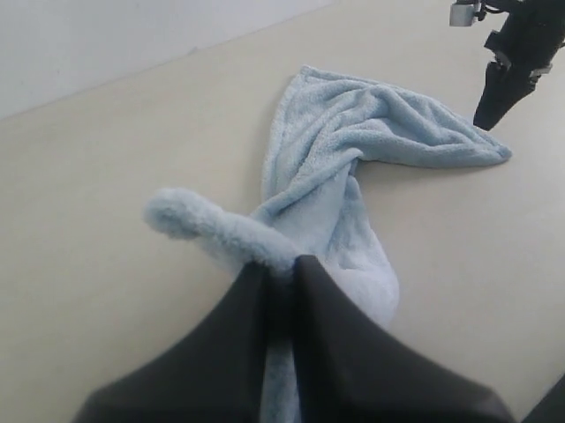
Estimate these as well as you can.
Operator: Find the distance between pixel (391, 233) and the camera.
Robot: 48.8 cm.
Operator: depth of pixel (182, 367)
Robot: 6.5 cm.
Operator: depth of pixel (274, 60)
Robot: 75.8 cm.
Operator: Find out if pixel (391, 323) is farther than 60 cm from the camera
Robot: No.
